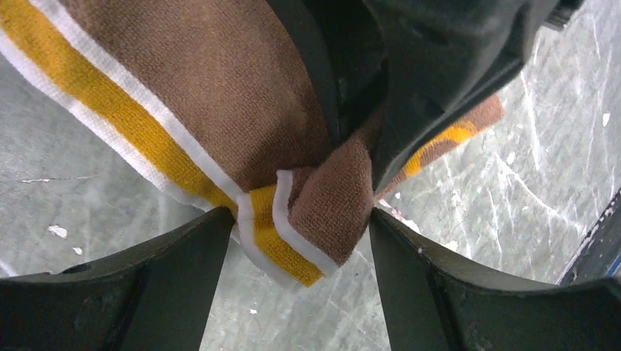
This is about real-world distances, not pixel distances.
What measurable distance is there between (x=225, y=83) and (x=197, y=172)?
37 millimetres

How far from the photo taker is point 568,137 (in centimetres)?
24.0

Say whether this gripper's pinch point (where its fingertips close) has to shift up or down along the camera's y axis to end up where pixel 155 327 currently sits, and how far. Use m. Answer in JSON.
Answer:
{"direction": "down", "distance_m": 0.023}

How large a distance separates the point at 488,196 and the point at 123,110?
0.22m

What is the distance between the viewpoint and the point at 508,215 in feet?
0.76

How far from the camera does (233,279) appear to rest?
16.3 cm

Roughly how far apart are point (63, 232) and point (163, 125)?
0.210 ft

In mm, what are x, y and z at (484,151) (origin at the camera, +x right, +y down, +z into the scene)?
(117, -18, 210)

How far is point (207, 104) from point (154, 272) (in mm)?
68

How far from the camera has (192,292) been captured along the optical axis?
0.360 feet

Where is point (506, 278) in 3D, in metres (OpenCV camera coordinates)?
(0.045, 0.023, 0.071)

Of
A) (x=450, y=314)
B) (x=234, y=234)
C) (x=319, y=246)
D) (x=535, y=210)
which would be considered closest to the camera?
(x=450, y=314)

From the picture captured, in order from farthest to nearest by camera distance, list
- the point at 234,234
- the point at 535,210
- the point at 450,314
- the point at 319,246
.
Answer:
the point at 535,210 > the point at 234,234 > the point at 319,246 > the point at 450,314

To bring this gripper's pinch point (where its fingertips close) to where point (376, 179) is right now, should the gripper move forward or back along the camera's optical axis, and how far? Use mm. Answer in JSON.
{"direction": "back", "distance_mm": 21}

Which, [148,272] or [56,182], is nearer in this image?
[148,272]

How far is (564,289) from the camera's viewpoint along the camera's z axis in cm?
4.0

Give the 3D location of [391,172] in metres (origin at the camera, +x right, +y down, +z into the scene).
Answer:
(0.032, -0.002, 0.123)

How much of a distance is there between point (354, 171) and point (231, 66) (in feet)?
0.21

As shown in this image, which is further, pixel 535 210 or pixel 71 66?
pixel 535 210

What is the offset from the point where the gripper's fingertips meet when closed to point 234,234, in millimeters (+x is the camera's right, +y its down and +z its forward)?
(-30, 10, 5)

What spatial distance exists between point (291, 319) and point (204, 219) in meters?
0.09

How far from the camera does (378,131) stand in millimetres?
125

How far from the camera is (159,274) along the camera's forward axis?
0.281 feet

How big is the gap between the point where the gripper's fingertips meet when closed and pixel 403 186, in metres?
0.08

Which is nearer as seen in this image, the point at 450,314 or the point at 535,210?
the point at 450,314

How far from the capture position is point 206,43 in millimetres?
121

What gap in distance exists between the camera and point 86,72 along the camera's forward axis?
0.356 ft
